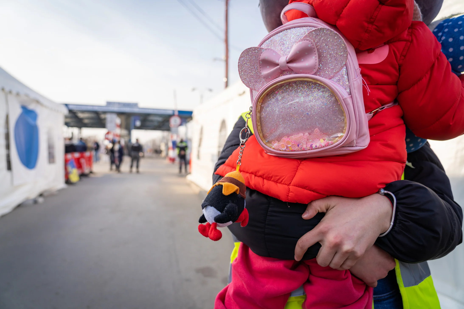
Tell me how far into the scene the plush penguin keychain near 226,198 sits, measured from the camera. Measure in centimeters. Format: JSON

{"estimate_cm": 38.3}

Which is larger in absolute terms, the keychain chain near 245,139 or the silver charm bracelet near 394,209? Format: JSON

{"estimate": "keychain chain"}

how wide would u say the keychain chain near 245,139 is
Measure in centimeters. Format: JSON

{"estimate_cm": 1.3}

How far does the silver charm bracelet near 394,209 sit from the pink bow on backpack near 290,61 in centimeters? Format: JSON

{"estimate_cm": 25.7}

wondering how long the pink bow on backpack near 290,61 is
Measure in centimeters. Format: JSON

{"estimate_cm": 8.3}

